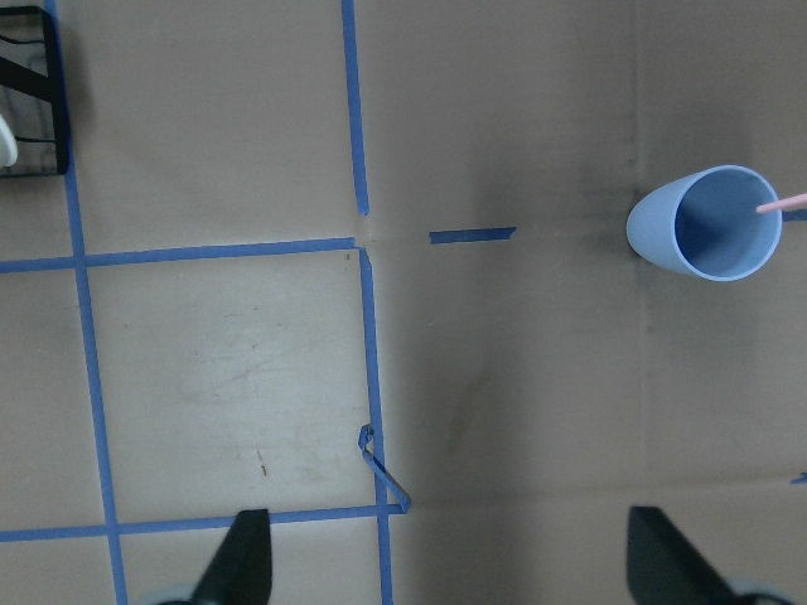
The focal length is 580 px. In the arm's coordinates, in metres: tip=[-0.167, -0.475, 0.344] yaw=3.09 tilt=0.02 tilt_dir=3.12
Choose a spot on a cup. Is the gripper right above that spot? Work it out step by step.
Cup: at (699, 227)
Going straight down, the gripper lands at: (411, 329)
Offset right in the image ~ 0.239 m
Offset up in the image ~ 0.085 m
Image right, in the arm's axes = (cos(yaw), sin(yaw)) = (cos(3.09), sin(3.09)) = (-0.999, 0.052)
Image up, in the arm's axes = (-sin(yaw), cos(yaw)) = (-0.052, -0.999)
Move = offset right * image right + offset up * image up = 0.239 * (-0.999, 0.052) + 0.085 * (-0.052, -0.999) = (-0.243, -0.072) m
Target = tip + move = (-0.167, -0.475) + (-0.243, -0.072) = (-0.410, -0.547) m
Distance to move = sqrt((-0.243)**2 + (-0.072)**2) = 0.253 m
Lined up (within 0.02 m)? 0.253 >= 0.02, so no
